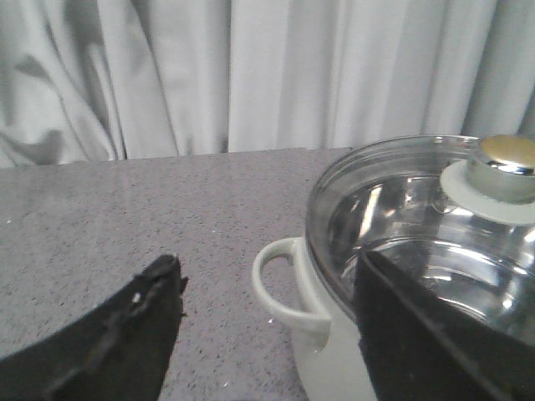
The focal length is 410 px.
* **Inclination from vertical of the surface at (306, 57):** 0 deg
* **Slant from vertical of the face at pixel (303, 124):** 0 deg
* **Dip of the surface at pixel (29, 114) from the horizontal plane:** 56 deg
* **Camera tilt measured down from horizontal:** 35 deg
